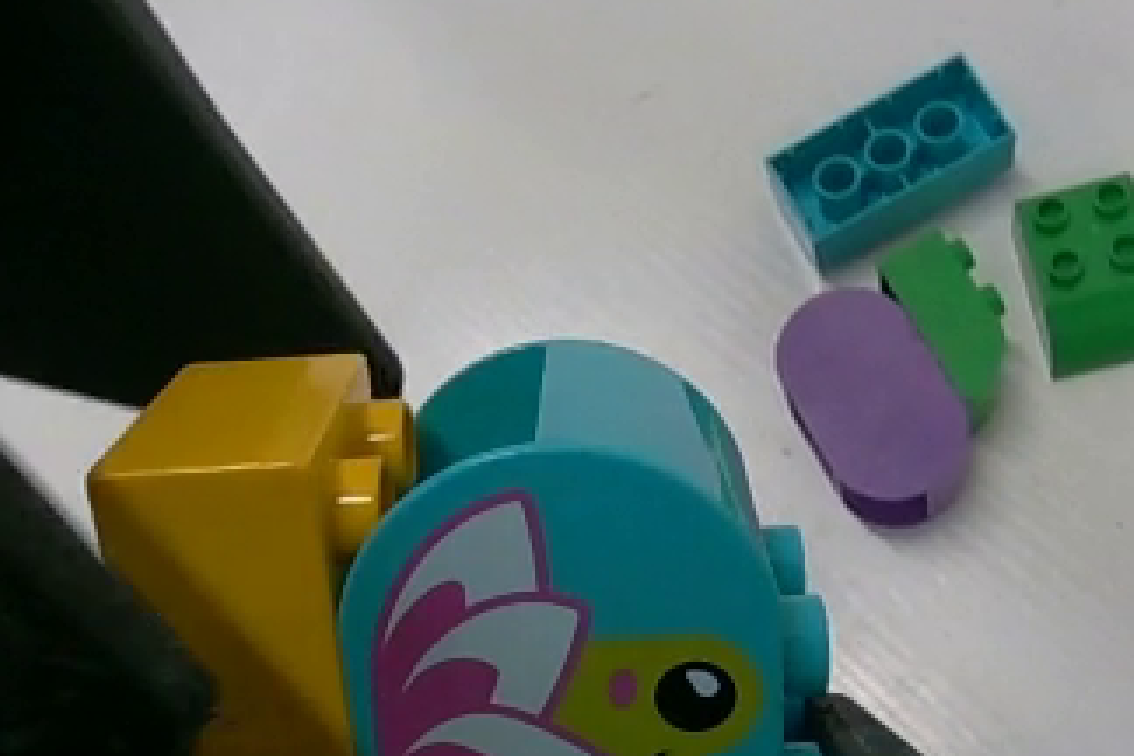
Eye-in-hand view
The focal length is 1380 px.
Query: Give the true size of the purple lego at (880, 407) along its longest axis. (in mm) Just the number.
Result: 66
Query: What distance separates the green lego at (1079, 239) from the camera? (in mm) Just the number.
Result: 373
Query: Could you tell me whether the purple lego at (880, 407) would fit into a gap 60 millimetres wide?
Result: yep
